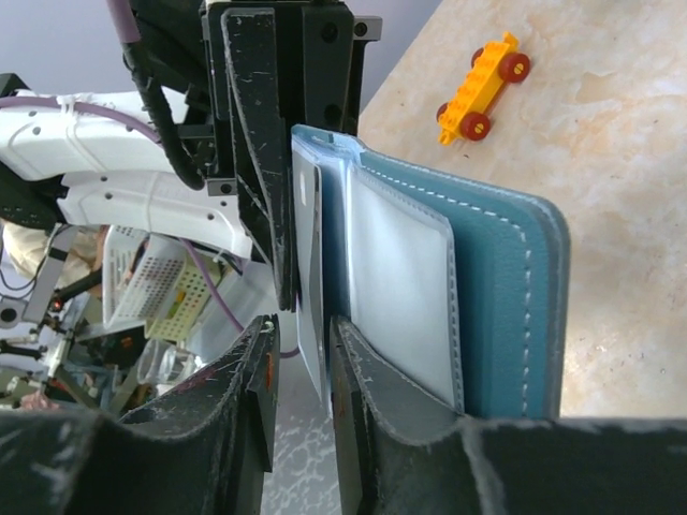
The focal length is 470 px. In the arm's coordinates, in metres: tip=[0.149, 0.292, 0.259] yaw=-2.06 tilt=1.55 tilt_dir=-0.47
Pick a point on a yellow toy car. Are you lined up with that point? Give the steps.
Yellow toy car: pixel (501, 67)
Spot straight below the gripper: (647, 456)
Gap right in the image ≈ 0.031 m (as if seen from straight overhead; perspective puts the point's pixel left of the landing spot)
Gap up in the image ≈ 0.348 m
Image right, in the arm's axes = (cos(yaw), sin(yaw)) = (cos(-2.06), sin(-2.06)) = (-0.470, -0.883)
Image up, in the arm's axes = (-sin(yaw), cos(yaw)) = (0.883, -0.470)
Move = gap right × image right + gap up × image up = 0.031 × (-0.470, -0.883) + 0.348 × (0.883, -0.470) = (0.293, -0.191) m
Target = tip + move = (0.149, 0.292) + (0.293, -0.191) = (0.442, 0.101) m
Distance to move = √(0.293² + (-0.191)²) = 0.350 m
Lined up (within 0.02 m)? 0.350 ≥ 0.02, so no
